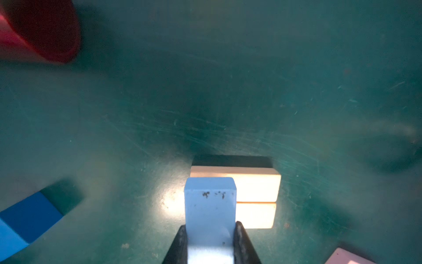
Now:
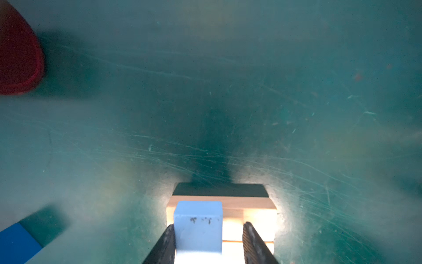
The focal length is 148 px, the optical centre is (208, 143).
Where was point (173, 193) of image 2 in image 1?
[193, 164]
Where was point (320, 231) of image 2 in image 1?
[309, 197]
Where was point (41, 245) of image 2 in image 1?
[61, 214]
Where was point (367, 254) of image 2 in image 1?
[343, 214]
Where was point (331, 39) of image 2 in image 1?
[329, 39]
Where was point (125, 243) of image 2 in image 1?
[145, 210]
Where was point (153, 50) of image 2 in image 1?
[185, 34]
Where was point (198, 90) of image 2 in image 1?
[221, 73]
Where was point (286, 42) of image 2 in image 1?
[295, 38]
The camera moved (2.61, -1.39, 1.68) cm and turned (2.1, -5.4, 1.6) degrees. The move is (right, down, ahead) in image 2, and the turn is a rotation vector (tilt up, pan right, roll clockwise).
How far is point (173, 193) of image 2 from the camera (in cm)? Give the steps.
Match in image 1: (193, 164)
Lens distortion: small
With the camera's turn undone = (193, 164) rotated by (-2.1, 5.4, -1.6) degrees = (208, 170)
Disparity in x = 208 - 173 = 35 px
Pixels from centre = 208 - 208 = 0 px
Depth = (focal length × move right - pixels from centre × move ahead) / disparity = (148 × 2.61 - 0 × 1.68) / 35 = (386.28 - 0) / 35 = 386.28 / 35 = 11.0 cm
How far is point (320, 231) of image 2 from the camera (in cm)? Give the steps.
Match in image 1: (309, 197)
Lens distortion: small, but non-square pixels can throw off triangulation
Estimated depth ≈ 11.7 cm
